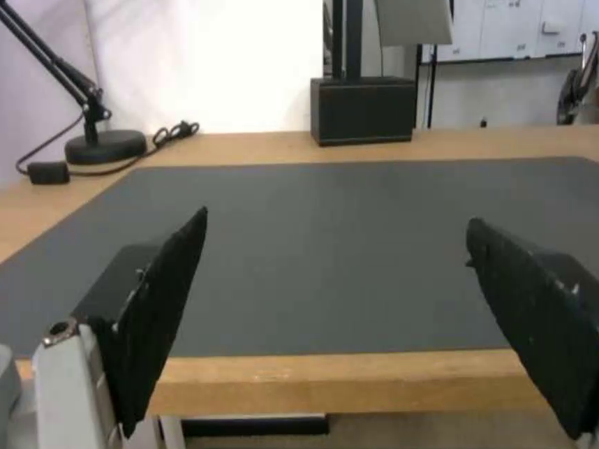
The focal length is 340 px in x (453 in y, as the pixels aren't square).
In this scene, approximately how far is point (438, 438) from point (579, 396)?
123.6cm

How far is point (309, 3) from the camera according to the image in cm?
77.9

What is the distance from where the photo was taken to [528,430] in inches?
44.46

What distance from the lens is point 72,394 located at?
6.6 cm

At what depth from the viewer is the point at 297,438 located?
1151 mm

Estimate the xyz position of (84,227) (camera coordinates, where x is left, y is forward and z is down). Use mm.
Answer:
(258, 413, 2)

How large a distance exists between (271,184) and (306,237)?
15.8 centimetres

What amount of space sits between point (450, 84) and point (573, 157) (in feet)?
8.991

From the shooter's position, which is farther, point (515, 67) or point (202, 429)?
point (515, 67)

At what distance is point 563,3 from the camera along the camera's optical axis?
106.60 inches

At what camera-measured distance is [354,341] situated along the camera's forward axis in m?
0.241

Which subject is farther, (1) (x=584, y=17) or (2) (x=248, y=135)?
(1) (x=584, y=17)

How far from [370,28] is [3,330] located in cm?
299.7

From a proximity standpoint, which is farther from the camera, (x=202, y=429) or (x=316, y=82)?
(x=202, y=429)

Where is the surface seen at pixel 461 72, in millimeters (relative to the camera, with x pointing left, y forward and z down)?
(-1457, 2995, -1024)

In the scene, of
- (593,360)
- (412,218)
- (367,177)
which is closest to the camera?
(593,360)

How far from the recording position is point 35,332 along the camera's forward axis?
0.260 metres

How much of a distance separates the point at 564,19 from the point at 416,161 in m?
3.166

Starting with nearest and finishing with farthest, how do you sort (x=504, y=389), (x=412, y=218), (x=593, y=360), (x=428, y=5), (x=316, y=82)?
(x=593, y=360) → (x=504, y=389) → (x=412, y=218) → (x=316, y=82) → (x=428, y=5)

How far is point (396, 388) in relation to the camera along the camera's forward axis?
0.219 meters

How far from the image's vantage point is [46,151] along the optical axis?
2.775 feet

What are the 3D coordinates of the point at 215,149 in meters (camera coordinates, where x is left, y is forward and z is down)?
(0.173, 0.714, -0.117)

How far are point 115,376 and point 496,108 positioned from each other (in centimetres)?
361.1
